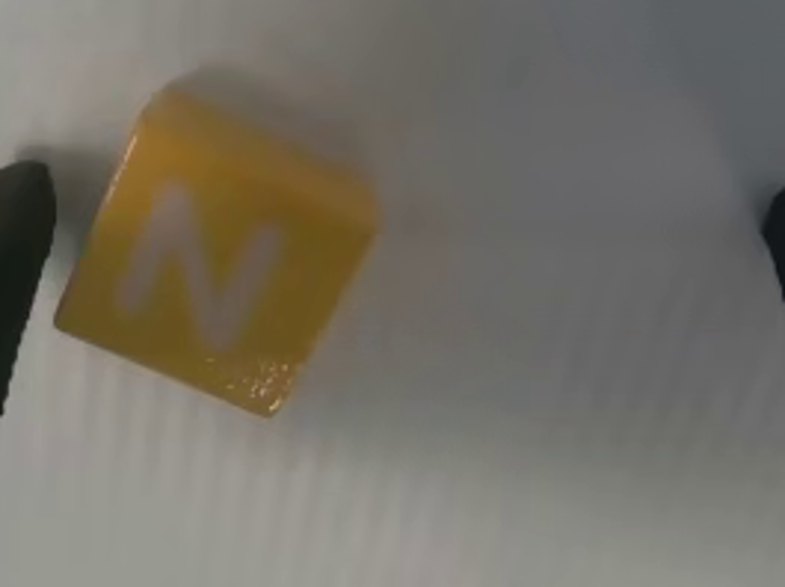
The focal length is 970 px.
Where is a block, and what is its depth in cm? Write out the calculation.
Pixel: (232, 232)
Edges: (171, 374), (273, 137)
Span in the image = √((273 - 171)² + (374 - 137)²) = 258 px
Actual span ≈ 3.0 cm
Depth = focal length · actual span / span in the image = 970 · 3.0 / 258 = 11.3 cm
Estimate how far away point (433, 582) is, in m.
0.144
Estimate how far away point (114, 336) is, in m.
0.110
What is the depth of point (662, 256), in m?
0.123
